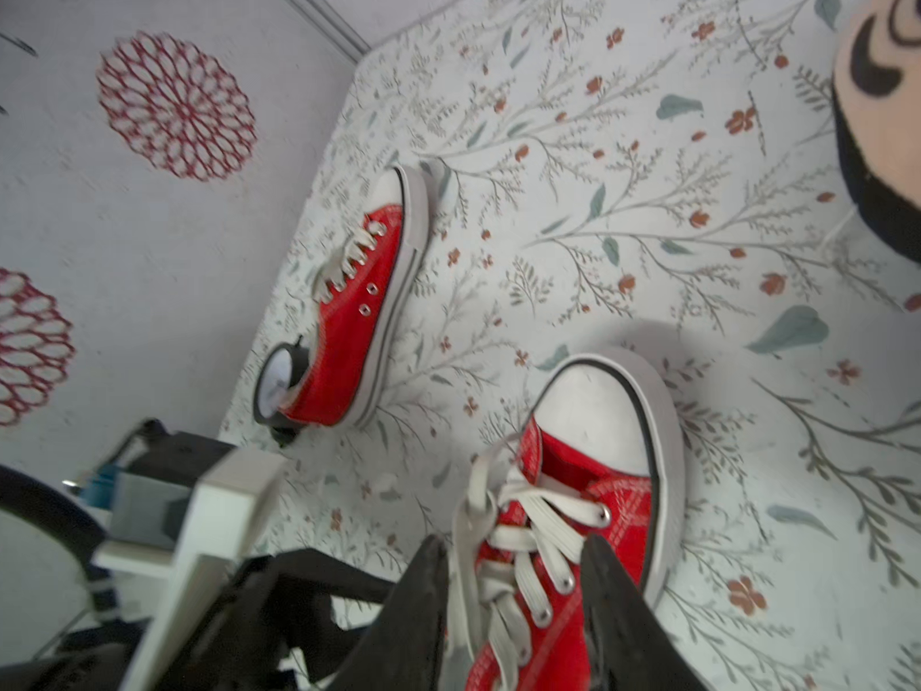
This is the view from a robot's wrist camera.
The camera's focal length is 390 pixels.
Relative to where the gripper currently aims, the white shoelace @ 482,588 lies 16 mm to the left and 88 mm down.
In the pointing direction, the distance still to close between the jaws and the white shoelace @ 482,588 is 49 mm.
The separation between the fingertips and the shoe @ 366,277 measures 303 mm.
